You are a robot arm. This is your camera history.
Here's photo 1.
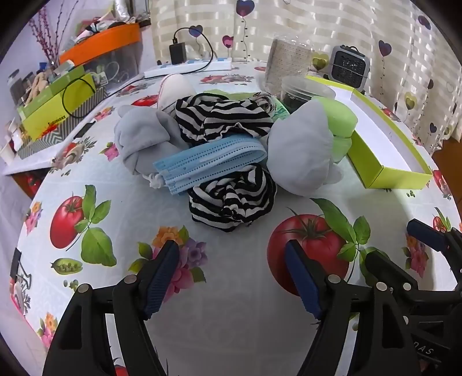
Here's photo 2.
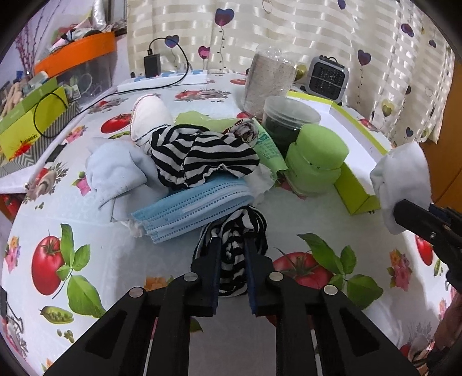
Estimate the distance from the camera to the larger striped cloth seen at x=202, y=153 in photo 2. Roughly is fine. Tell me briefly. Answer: Depth: 124 millimetres.
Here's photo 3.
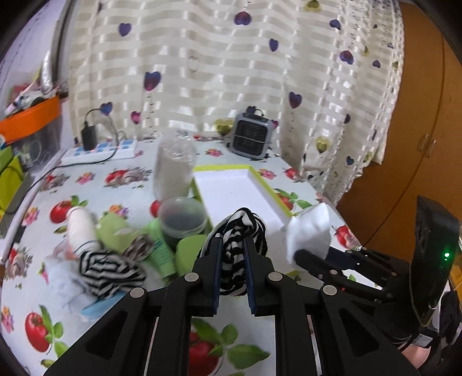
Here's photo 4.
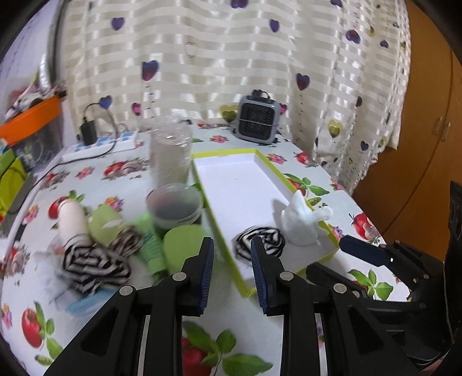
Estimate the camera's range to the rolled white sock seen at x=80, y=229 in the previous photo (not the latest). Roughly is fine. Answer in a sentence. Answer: The camera is 185 millimetres from the rolled white sock seen at x=80, y=229 in the previous photo (not the latest).
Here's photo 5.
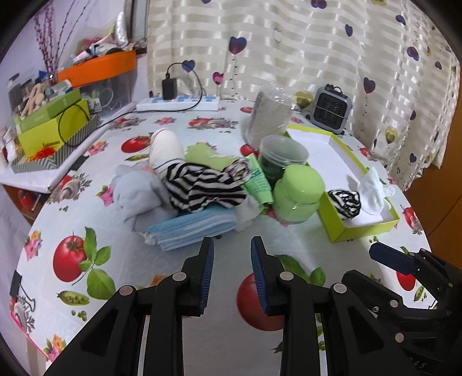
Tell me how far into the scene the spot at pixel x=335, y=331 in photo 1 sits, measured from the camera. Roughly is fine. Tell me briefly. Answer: About 41 millimetres from the camera.
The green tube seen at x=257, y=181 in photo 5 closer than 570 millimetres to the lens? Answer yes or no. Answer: Yes
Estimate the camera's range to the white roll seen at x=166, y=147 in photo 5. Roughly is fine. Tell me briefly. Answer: About 223 millimetres from the camera.
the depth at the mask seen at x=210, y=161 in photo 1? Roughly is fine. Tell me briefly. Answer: Roughly 125 millimetres from the viewpoint.
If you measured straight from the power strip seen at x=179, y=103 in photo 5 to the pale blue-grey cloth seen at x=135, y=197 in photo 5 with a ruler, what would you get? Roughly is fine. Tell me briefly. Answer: That's roughly 397 millimetres.
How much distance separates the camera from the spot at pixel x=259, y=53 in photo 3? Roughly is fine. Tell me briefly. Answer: 448 millimetres, roughly.
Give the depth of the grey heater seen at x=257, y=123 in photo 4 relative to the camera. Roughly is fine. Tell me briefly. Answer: I'd say 461 millimetres.
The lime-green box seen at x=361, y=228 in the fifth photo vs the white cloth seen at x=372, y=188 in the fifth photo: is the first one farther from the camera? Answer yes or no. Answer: No
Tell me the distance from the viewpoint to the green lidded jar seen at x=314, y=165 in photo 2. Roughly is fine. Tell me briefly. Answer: Close to 143 millimetres.
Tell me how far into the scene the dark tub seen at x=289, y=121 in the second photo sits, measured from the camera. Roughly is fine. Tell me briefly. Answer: It's about 167 millimetres away.
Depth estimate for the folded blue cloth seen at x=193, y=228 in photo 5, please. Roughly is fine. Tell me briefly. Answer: I'd estimate 160 millimetres.
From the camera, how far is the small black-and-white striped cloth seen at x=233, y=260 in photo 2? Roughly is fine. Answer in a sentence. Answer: The camera is 107 millimetres from the small black-and-white striped cloth seen at x=233, y=260 in photo 2.
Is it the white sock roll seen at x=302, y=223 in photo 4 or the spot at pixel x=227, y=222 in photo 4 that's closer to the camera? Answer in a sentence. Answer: The white sock roll seen at x=302, y=223 in photo 4 sits closer.
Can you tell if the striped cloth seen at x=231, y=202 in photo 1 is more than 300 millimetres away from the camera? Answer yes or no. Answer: No
